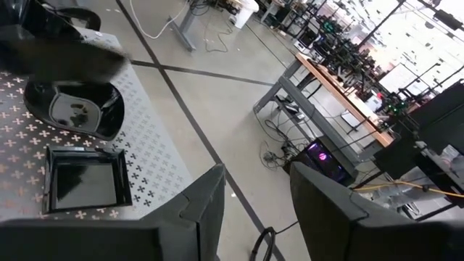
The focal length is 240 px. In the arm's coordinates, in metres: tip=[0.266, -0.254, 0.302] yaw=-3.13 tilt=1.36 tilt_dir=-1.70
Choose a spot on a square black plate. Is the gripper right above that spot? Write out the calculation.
Square black plate: at (85, 180)
Spot straight below the gripper: below the picture
Gap right in the picture ≈ -0.076 m
Gap up in the picture ≈ 0.068 m
Picture right, in the arm's axes = (cos(yaw), sin(yaw)) = (cos(-3.13), sin(-3.13)) = (-1.000, -0.012)
Picture up, in the arm's axes = (-sin(yaw), cos(yaw)) = (0.012, -1.000)
Move = gap right * picture right + gap up * picture up = -0.076 * (-1.000, -0.012) + 0.068 * (0.012, -1.000) = (0.077, -0.067) m
New position = tip + move = (0.266, -0.254) + (0.077, -0.067) = (0.343, -0.321) m
Distance to move = sqrt(0.077^2 + (-0.067)^2) = 0.102 m
Lined up (within 0.02 m)? 0.102 >= 0.02, so no
